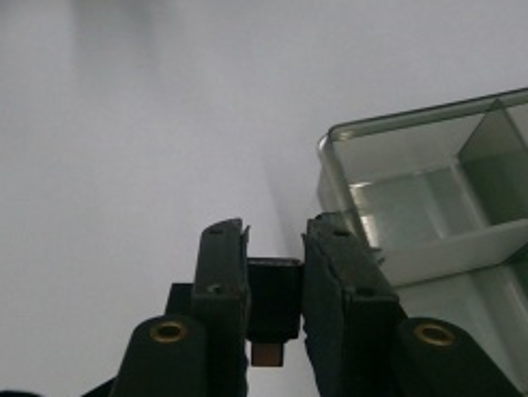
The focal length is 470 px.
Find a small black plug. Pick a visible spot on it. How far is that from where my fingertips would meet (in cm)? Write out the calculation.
Where the fingertips would meet: pixel (263, 250), depth ≈ 11.2 cm
Small black plug: pixel (273, 320), depth ≈ 9.2 cm
Forward = object depth - fingertip depth = 9.2 - 11.2 = -2.0 cm
Right of the fingertips ≈ 0.0 cm
Down from the fingertips ≈ 1.3 cm
Total distance = sqrt(forward^2 + right^2 + down^2) = sqrt((-2.0)^2 + 0.0^2 + 1.3^2) = 2.4 cm
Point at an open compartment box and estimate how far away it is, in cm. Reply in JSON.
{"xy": [524, 234], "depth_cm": 15.2}
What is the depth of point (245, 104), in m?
0.223
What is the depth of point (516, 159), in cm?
16.2
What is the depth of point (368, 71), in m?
0.228
